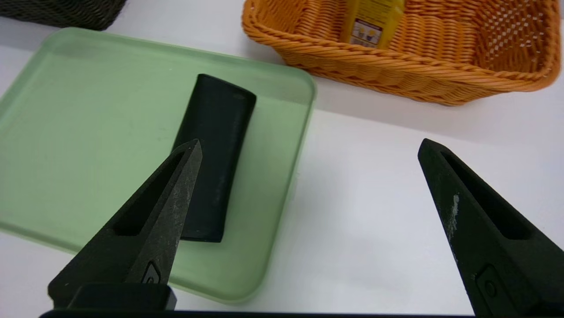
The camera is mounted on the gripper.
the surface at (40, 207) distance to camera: 31 centimetres
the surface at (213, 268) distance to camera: 28 centimetres
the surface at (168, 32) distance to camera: 40 centimetres
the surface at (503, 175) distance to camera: 30 centimetres
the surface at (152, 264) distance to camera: 7 centimetres
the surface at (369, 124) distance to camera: 33 centimetres
